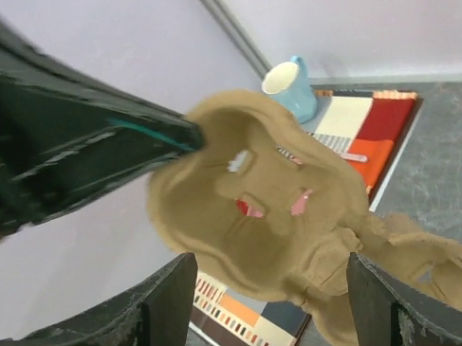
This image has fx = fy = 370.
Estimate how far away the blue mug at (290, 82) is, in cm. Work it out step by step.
Actual size ≈ 12.0 cm
Opposite edges: (275, 67), (316, 109)
Apparent size = √((316 − 275)² + (109 − 67)²) = 59 px
Distance from the camera = focal length × actual size / apparent size = 370 × 12.0 / 59 = 75.3 cm
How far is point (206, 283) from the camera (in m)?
0.73
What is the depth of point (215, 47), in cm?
82.6
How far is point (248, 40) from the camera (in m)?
0.86
